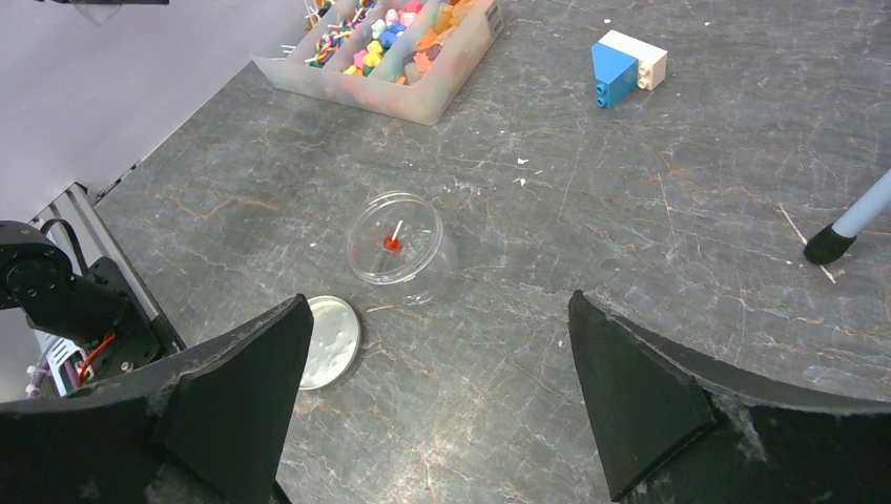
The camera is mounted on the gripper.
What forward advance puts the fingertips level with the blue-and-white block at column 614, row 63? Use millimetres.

318 millimetres.

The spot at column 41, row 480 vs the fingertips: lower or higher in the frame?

Lower.

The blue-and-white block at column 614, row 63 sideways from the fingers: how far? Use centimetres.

Right by 15.9 centimetres.

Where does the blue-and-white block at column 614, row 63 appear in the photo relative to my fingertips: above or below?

Above.

